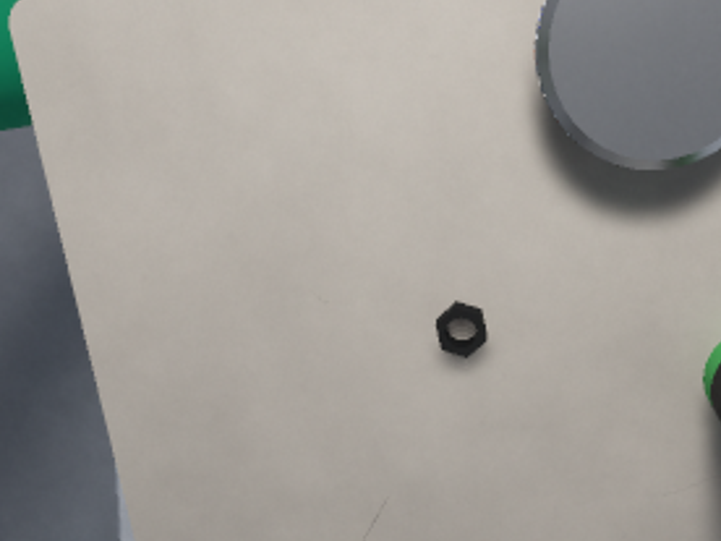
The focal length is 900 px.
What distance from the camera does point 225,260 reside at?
0.387m

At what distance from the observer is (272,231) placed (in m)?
0.381

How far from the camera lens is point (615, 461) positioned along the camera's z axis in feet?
1.252

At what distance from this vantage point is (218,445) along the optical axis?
408mm

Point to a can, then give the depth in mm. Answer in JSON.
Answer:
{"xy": [656, 43], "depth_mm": 307}

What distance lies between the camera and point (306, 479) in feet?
1.330

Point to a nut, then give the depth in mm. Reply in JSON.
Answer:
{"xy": [450, 341], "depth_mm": 372}

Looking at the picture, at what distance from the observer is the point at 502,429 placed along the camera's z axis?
386mm
